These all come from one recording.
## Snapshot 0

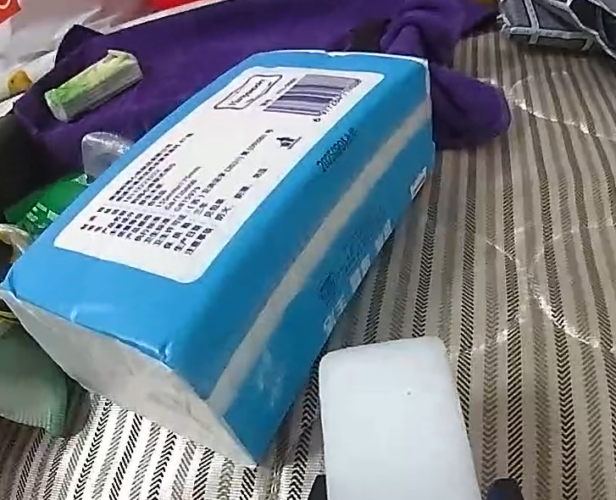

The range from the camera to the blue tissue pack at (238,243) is 0.13 meters.
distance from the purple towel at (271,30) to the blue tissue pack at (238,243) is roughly 0.34 meters
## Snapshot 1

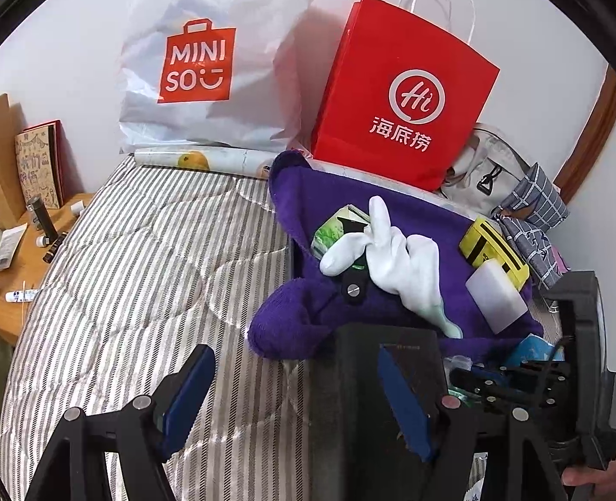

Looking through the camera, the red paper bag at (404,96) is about 0.31 meters away.
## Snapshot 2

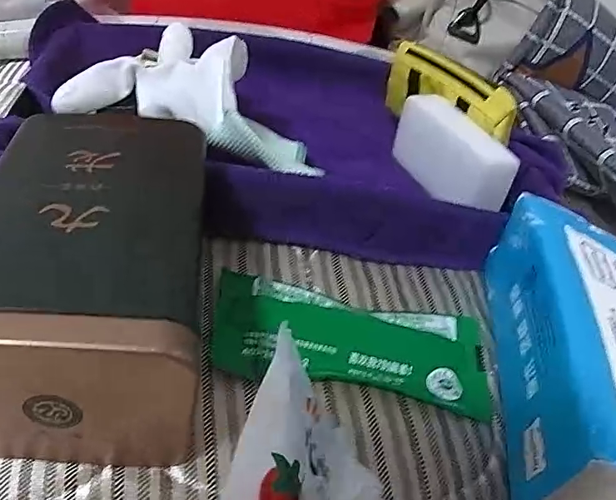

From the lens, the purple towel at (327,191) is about 0.24 meters away.
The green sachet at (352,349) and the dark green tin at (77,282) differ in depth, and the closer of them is the dark green tin.
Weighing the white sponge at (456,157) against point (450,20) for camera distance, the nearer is the white sponge at (456,157).
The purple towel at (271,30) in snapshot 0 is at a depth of 0.41 meters.
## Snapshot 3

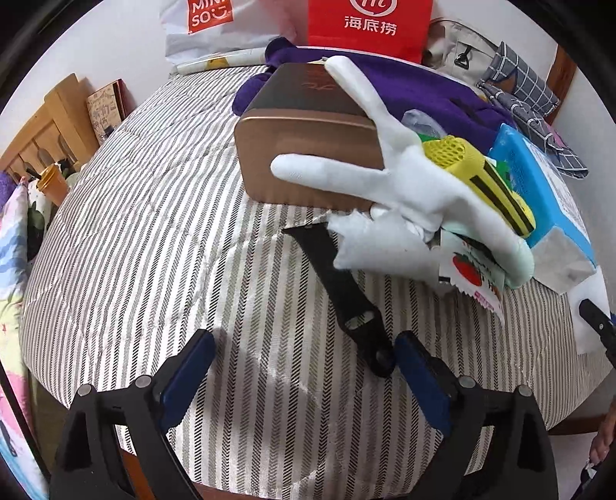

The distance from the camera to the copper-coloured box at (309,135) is 0.10 meters.
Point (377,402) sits 0.10 meters from the camera.
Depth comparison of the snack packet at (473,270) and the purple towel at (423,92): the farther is the purple towel.
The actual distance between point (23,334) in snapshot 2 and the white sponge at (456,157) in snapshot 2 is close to 0.26 meters.
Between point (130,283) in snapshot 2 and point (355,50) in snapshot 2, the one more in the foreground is point (130,283) in snapshot 2.
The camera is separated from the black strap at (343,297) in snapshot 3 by 0.12 meters.
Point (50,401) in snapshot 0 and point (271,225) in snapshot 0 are 0.11 meters apart.
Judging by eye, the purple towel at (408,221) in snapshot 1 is 0.34 meters from the camera.
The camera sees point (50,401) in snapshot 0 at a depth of 0.18 meters.
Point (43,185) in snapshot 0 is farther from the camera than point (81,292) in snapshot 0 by 0.17 meters.
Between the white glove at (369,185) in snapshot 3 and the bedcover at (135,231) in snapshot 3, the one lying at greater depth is the bedcover.
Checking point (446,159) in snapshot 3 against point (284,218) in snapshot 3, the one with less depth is point (446,159) in snapshot 3.
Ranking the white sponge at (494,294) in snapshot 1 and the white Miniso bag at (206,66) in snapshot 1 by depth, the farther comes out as the white sponge.
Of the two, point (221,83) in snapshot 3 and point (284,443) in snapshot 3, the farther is point (221,83) in snapshot 3.
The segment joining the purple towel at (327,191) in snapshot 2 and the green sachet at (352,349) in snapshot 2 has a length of 0.08 meters.
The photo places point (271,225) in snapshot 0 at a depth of 0.14 meters.
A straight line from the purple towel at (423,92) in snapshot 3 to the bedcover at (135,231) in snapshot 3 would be 0.42 meters long.
